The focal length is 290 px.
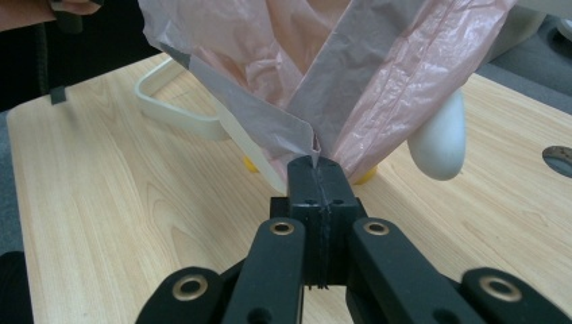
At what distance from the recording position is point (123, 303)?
250 mm

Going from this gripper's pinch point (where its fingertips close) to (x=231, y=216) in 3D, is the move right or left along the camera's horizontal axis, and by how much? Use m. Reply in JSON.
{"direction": "left", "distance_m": 0.064}

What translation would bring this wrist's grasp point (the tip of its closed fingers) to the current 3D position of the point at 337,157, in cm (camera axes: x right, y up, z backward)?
(1.3, 0.8, -1.2)

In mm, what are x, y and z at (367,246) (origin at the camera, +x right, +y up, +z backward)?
(18, -19, -65)

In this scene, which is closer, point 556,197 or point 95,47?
point 556,197

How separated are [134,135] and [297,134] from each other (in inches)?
13.14

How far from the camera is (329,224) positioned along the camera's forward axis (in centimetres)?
8.1

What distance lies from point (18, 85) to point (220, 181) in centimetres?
135.7

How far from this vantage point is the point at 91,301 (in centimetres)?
25.2

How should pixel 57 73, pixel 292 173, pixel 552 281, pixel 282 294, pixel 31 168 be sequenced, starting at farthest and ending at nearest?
pixel 57 73, pixel 31 168, pixel 552 281, pixel 292 173, pixel 282 294

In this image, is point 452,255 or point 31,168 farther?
point 31,168

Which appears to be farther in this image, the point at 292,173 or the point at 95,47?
the point at 95,47

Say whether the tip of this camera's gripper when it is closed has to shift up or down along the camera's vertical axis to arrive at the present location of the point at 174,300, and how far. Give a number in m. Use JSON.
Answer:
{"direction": "down", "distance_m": 0.018}

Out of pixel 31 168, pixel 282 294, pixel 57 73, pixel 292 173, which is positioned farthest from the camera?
pixel 57 73

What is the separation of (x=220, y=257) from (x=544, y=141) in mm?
392

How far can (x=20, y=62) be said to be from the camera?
1.131 metres

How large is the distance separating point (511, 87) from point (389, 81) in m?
1.652

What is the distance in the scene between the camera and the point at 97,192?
1.083ft

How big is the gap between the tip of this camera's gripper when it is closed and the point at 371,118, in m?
0.034

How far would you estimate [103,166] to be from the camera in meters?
0.355

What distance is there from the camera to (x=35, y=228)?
30.3 centimetres

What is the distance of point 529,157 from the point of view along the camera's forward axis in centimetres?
33.1

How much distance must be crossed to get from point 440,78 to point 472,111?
0.350 metres

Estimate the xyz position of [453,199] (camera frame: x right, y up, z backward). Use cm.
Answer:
(17.4, -3.8, -30.0)

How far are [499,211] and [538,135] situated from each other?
0.139m

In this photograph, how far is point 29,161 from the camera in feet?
1.206

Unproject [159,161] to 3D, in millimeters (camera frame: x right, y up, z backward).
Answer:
(-152, 1, -356)
